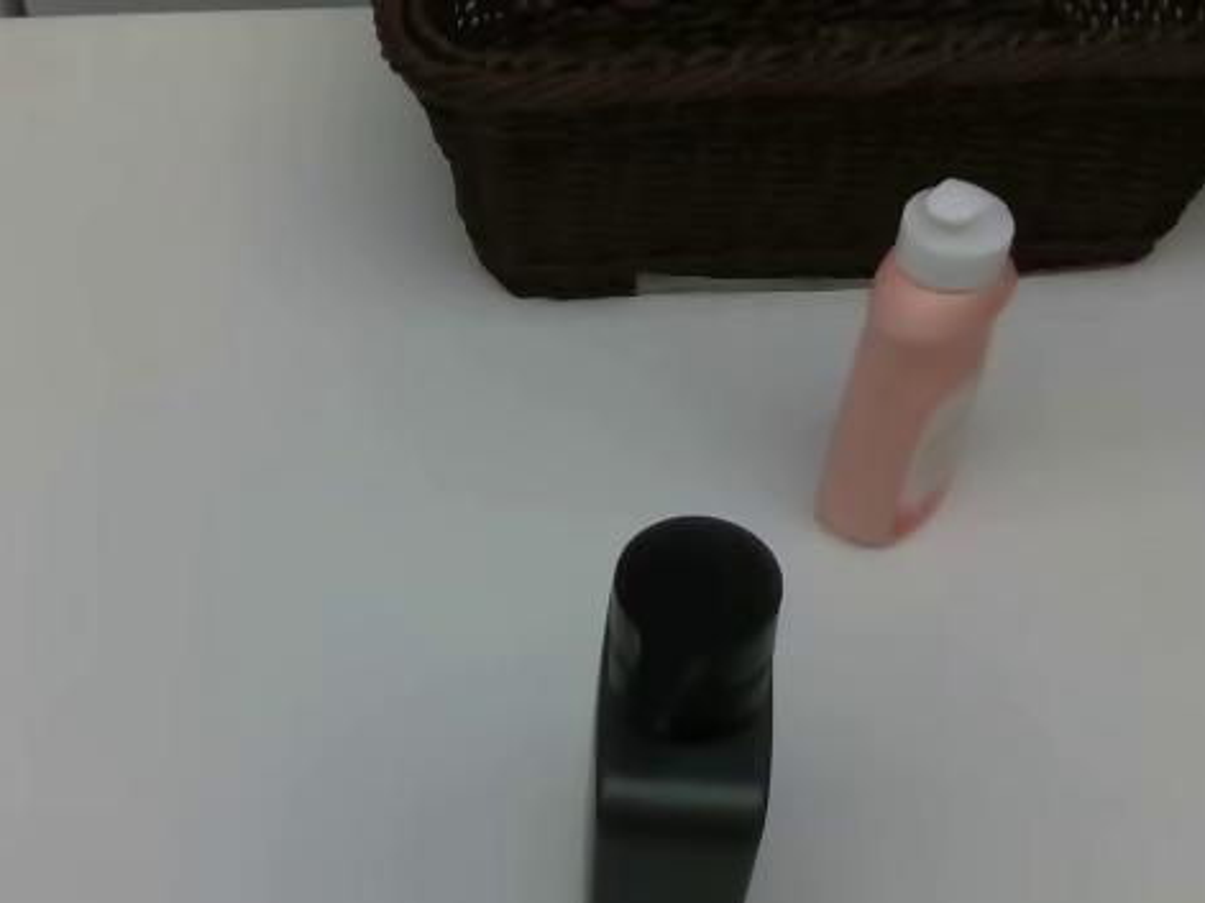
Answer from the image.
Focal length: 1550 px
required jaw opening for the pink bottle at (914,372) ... 3.3 cm.
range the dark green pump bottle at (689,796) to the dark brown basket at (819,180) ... 26.9 cm.
